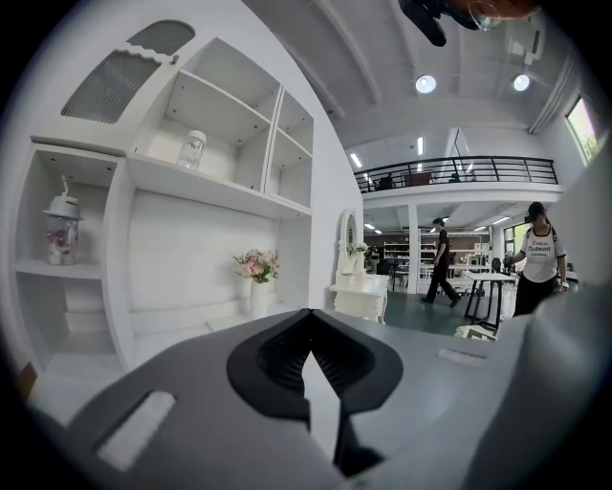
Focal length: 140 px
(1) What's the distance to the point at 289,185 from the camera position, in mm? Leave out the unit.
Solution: 768
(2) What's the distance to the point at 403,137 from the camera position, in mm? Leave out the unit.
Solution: 3743
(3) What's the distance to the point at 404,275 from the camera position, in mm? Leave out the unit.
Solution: 4037
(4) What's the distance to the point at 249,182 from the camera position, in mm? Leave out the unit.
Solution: 503
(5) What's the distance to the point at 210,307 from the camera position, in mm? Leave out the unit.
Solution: 506
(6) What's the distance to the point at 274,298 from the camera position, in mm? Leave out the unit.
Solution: 778
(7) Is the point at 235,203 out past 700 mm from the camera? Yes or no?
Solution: No
